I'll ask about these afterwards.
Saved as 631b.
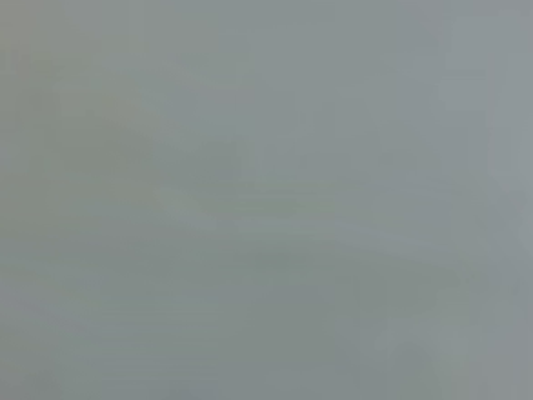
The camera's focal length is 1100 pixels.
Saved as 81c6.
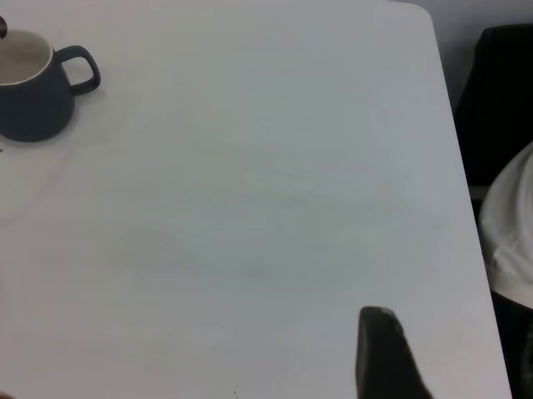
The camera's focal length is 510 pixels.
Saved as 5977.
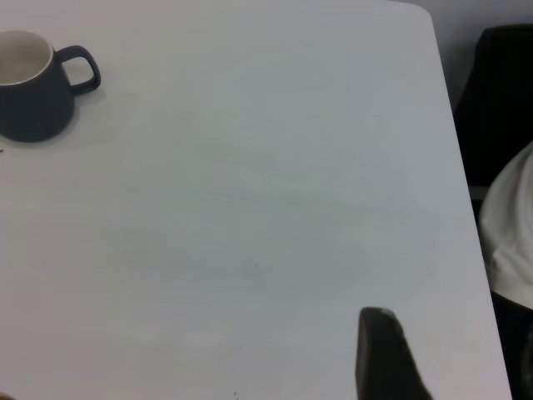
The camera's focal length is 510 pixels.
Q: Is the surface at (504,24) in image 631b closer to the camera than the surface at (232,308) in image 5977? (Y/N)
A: N.
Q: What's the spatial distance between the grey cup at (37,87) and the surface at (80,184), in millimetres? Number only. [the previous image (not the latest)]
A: 104
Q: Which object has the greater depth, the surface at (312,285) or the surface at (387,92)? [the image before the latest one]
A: surface at (387,92)
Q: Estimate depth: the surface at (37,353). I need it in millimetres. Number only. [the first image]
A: 499
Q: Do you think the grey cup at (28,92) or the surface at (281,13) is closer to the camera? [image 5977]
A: grey cup at (28,92)
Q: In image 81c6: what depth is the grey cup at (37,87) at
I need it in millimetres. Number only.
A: 499
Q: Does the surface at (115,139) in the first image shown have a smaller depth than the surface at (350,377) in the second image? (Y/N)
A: N.
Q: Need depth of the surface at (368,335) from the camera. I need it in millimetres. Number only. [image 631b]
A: 528
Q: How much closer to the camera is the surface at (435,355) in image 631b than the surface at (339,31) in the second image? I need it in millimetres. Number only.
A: 164
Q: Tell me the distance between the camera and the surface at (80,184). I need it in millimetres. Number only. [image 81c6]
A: 532
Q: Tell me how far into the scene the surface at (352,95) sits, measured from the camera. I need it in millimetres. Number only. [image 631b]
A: 611
